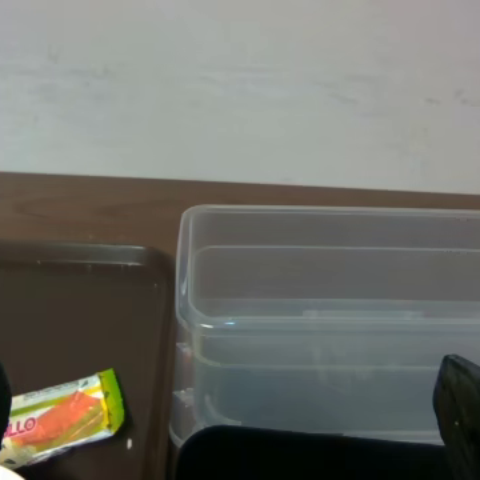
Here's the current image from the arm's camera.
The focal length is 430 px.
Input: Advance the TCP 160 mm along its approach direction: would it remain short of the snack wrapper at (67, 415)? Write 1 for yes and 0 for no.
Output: 0
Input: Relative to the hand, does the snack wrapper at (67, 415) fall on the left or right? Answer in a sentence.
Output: To grasp the snack wrapper at (67, 415), the jaws have to slide left.
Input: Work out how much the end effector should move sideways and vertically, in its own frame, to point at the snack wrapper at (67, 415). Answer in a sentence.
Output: To line the gripper up with the snack wrapper at (67, 415) in its own frame, it should move 91 mm left and 139 mm down.
